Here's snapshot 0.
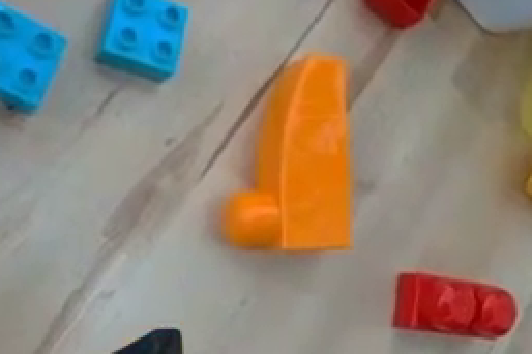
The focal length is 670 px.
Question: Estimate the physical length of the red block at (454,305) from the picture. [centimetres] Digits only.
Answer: 7.0

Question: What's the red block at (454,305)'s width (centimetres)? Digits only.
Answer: 2.9

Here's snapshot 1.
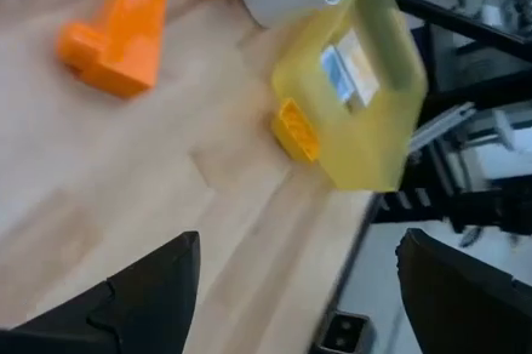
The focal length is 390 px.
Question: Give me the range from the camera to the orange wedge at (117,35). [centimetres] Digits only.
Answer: 24.8

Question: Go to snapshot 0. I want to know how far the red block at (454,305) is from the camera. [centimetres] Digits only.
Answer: 35.6

